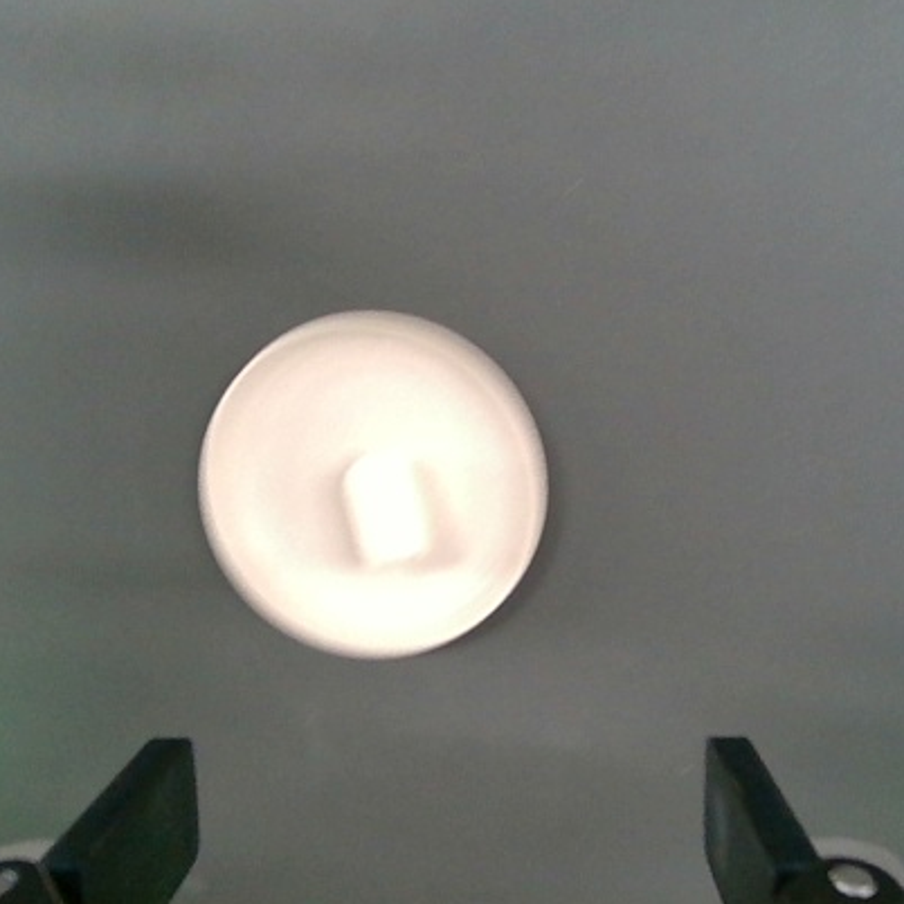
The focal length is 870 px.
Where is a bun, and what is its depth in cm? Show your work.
Pixel: (381, 507)
Endpoints: (374, 450), (402, 563)
Size in pixels = sqrt((402 - 374)^2 + (563 - 450)^2) = 116 px
True size: about 6.6 cm
Distance = focal length * true size / size in pixels = 870 * 6.6 / 116 = 49.5 cm
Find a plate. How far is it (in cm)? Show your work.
Pixel: (284, 525)
Endpoints: (249, 362), (496, 608)
Size in pixels = sqrt((496 - 249)^2 + (608 - 362)^2) = 349 px
True size: about 19.7 cm
Distance = focal length * true size / size in pixels = 870 * 19.7 / 349 = 49.1 cm
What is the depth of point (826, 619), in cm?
51.3
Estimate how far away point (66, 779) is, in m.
0.585
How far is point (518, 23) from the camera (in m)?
0.460
